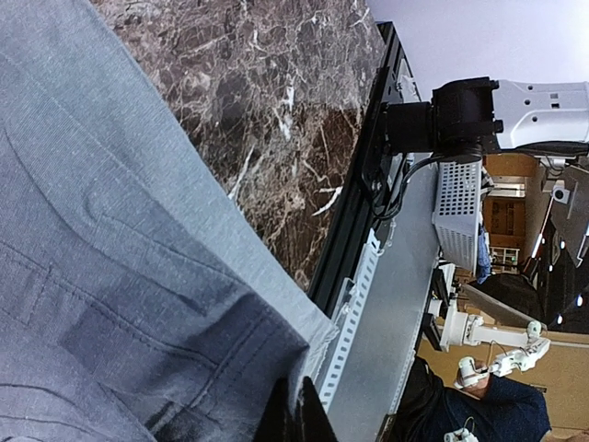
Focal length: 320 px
The range from the camera to the grey cloth at <92, 229> is 11 cm.
Point <80, 52> has a depth from the camera of 10 cm.
From the lens, point <221, 200> is about 17 cm away.
The distance separating point <271, 136> and the grey cloth at <92, 229> is roughly 14 cm.
From the camera, point <501, 217> is more distant than point <311, 248> by 411 cm.
